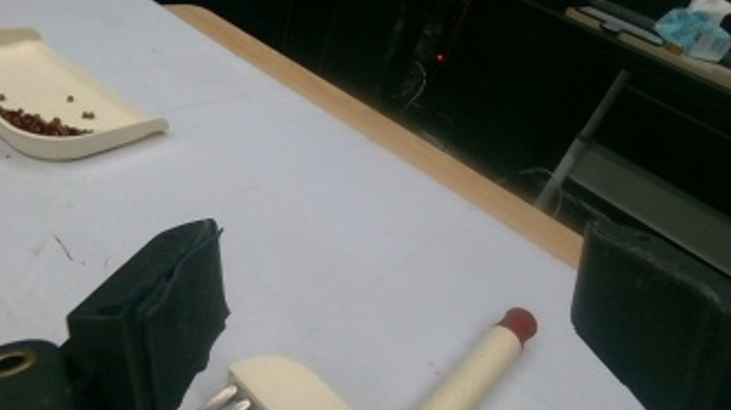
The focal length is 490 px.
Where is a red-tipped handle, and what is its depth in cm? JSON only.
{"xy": [466, 379], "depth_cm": 25.4}
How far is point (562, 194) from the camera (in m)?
1.682
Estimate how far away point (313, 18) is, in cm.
145.2
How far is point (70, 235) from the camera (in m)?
0.281
